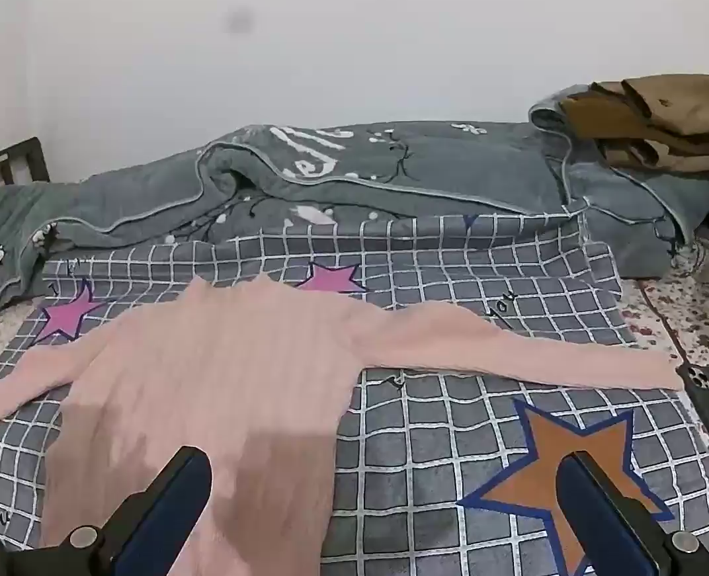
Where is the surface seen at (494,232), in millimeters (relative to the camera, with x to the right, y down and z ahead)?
(222, -93, 624)

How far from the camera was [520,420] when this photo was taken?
339 mm

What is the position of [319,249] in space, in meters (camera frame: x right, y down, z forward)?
(-0.058, -0.064, 0.674)

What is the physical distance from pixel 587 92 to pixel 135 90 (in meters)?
1.123

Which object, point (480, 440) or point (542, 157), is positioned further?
point (542, 157)

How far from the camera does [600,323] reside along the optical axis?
1.580 feet

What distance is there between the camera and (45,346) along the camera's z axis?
1.587 ft

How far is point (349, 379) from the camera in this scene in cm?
41.5

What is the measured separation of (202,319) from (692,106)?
0.865 meters

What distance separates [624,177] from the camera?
0.573 meters

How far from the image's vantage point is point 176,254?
2.197 feet

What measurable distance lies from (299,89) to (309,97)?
0.112 feet

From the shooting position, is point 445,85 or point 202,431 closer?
point 202,431

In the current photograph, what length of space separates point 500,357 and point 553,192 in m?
0.376

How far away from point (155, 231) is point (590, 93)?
829mm

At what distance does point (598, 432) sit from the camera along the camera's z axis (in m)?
0.312

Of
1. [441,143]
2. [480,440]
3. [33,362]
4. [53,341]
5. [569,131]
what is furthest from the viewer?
[441,143]

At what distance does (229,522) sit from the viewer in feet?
0.936

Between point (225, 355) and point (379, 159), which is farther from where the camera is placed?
point (379, 159)

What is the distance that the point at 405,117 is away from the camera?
94.7 centimetres

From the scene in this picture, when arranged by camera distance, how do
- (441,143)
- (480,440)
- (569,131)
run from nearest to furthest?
(480,440)
(569,131)
(441,143)

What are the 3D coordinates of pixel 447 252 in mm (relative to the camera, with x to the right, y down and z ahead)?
(151, -59, 654)

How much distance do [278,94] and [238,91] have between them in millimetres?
109
